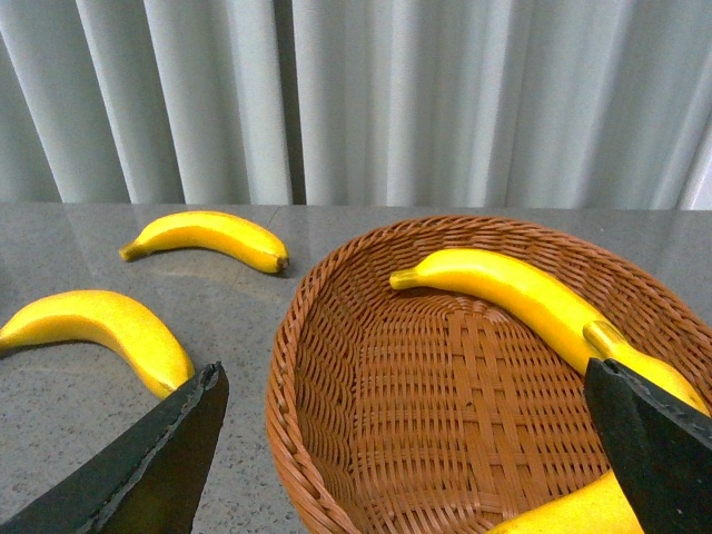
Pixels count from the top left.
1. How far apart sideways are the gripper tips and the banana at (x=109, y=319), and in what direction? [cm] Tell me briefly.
19 cm left or so.
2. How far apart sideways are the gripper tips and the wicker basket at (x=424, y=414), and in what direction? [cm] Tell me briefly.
3 cm right or so.
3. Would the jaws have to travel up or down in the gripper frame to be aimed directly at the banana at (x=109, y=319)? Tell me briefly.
It's down in the gripper's frame.
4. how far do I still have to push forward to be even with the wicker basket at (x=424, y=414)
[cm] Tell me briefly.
Close to 12 cm.
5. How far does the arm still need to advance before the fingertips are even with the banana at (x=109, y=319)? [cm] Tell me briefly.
Around 19 cm to go.
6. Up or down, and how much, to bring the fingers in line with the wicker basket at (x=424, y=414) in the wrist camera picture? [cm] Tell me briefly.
14 cm down in the wrist view.
